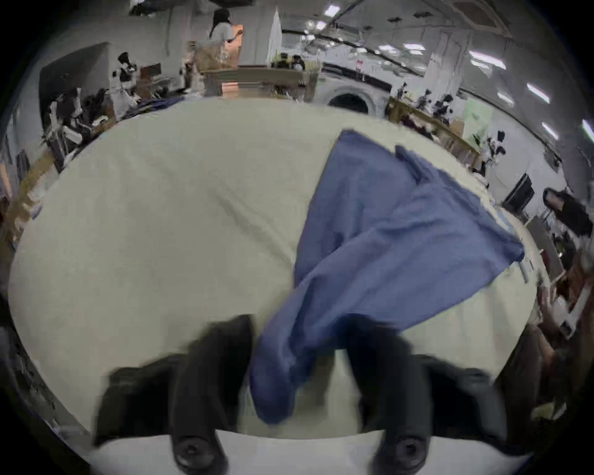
how far away is point (379, 102) from the camera in this shot
(Unit: centimeters) Format: JSON

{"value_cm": 99.6}

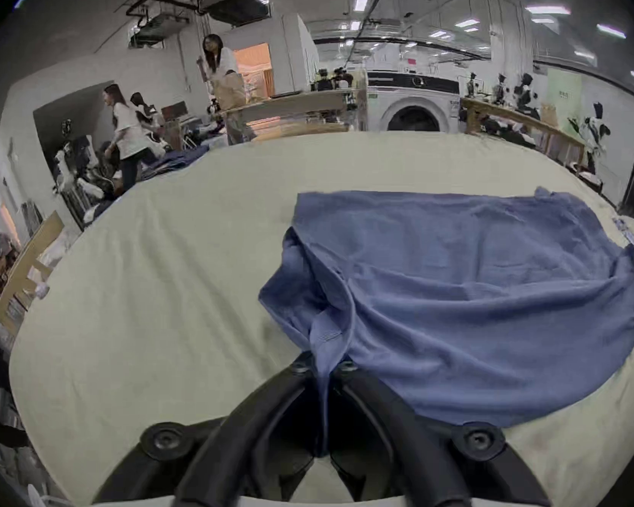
how far away is point (174, 91) from the camera in this shot
(Unit: centimeters) Format: JSON

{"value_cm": 350.9}

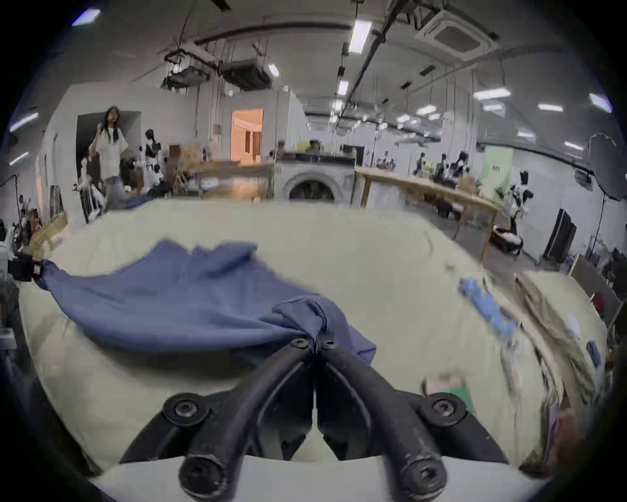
how far away is point (412, 265) from the camera in this shot
(Unit: centimeters) Format: JSON

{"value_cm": 45.8}

